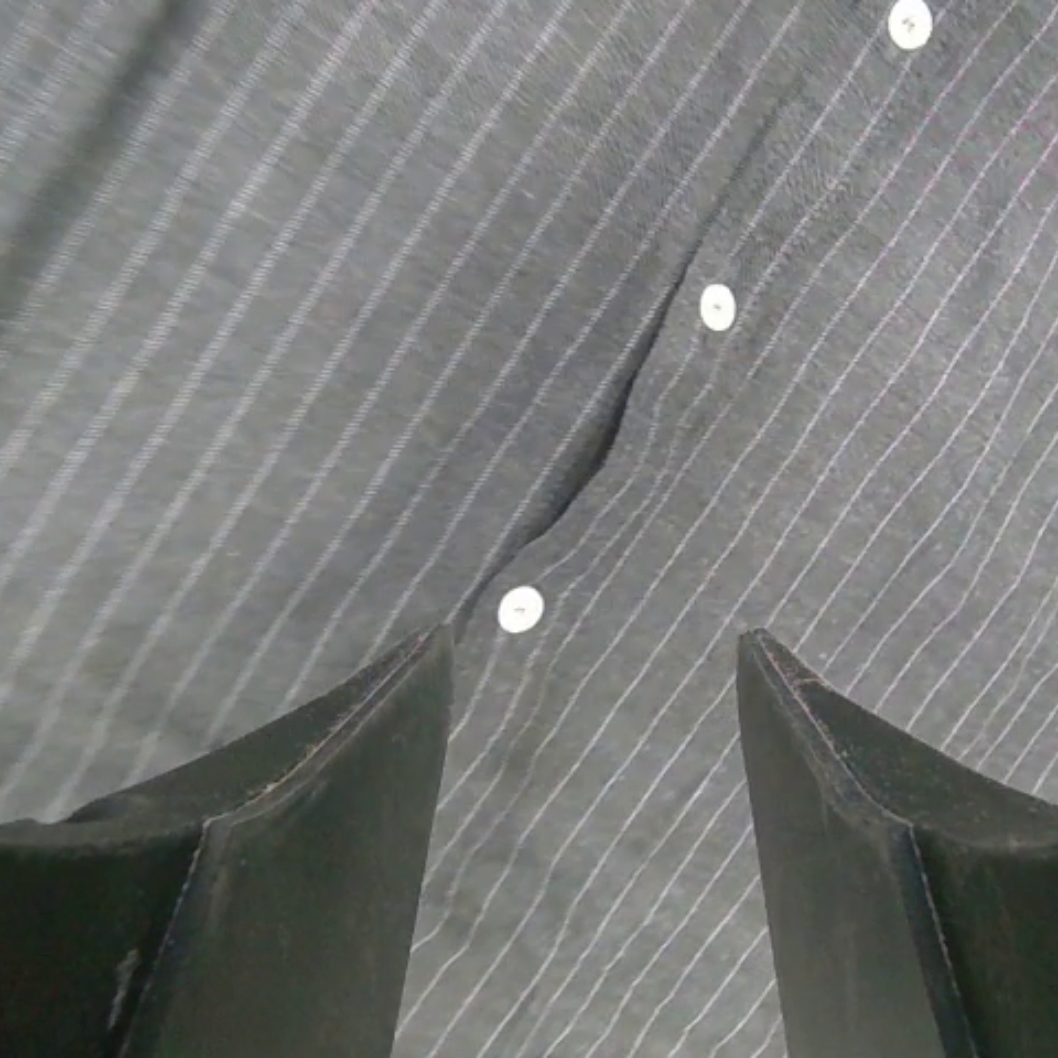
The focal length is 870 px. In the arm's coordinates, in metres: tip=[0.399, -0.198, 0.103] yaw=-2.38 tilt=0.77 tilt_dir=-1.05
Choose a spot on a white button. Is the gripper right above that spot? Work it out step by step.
White button: pixel (523, 609)
Spot straight below the gripper: (538, 575)
Offset right in the picture: about -0.004 m
Offset up in the picture: about -0.009 m
Picture right, in the arm's axes = (cos(yaw), sin(yaw)) = (cos(-2.38), sin(-2.38)) = (-0.724, -0.690)
Picture up, in the arm's axes = (-sin(yaw), cos(yaw)) = (0.690, -0.724)
Move = offset right * picture right + offset up * picture up = -0.004 * (-0.724, -0.690) + (-0.009) * (0.690, -0.724) = (-0.003, 0.009) m
Goal = tip + move = (0.399, -0.198) + (-0.003, 0.009) = (0.396, -0.189) m
Distance to move = sqrt((-0.003)^2 + 0.009^2) = 0.009 m
Lined up (within 0.02 m)? 0.009 < 0.02, so yes
